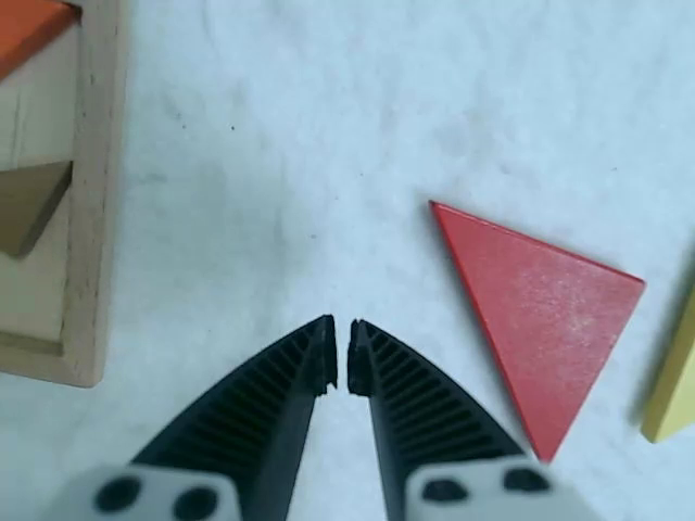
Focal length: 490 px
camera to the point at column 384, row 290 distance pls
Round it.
approximately 15 cm

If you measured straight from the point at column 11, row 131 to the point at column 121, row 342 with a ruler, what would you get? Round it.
approximately 7 cm

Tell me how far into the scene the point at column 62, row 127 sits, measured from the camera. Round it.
approximately 14 cm

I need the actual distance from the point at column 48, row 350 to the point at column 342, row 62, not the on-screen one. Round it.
approximately 12 cm

